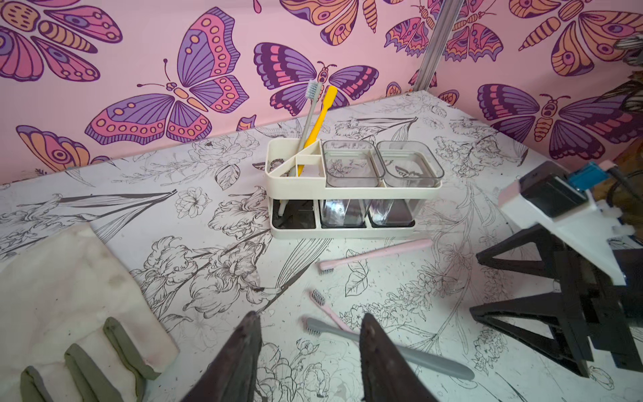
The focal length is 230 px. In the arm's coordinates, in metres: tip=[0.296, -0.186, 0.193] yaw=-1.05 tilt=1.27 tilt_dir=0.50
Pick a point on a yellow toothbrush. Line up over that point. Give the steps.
Yellow toothbrush: at (327, 102)
Going straight down, the gripper lands at: (299, 393)
Gap right in the image ≈ 0.022 m
Gap up in the image ≈ 0.239 m
Image right, in the arm's axes = (cos(yaw), sin(yaw)) = (cos(-1.05), sin(-1.05)) = (0.498, -0.867)
Image up, in the arm's axes = (-sin(yaw), cos(yaw)) = (0.867, 0.498)
Move = gap right × image right + gap up × image up = 0.022 × (0.498, -0.867) + 0.239 × (0.867, 0.498) = (0.218, 0.100) m
New position = tip + move = (0.296, -0.186) + (0.218, 0.100) = (0.514, -0.086) m
Length of the move = √(0.218² + 0.100²) = 0.240 m
Lined up before moving (within 0.02 m)? 0.240 ≥ 0.02, so no
